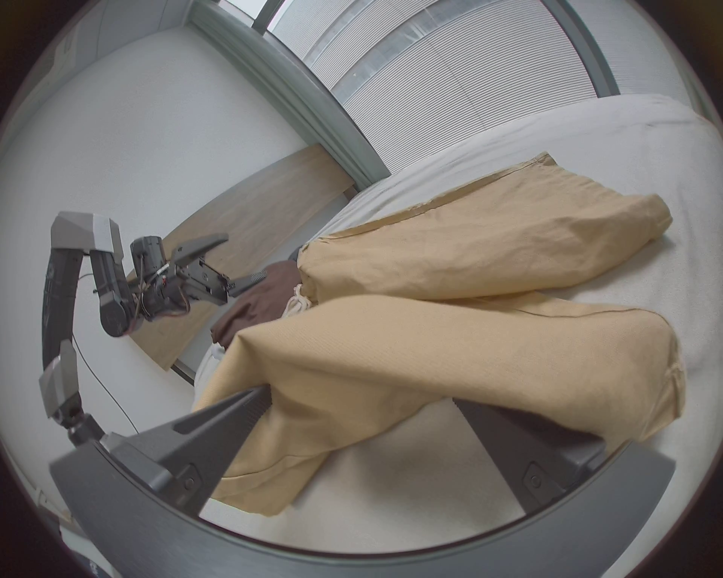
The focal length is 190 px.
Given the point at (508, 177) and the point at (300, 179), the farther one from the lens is the point at (300, 179).
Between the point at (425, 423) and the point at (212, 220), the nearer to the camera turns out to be the point at (425, 423).
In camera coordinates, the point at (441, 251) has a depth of 13.8 cm.
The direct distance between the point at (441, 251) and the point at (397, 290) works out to 4.4 cm.
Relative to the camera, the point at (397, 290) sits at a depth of 14.3 cm.
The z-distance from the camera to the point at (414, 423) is 9.6 cm.
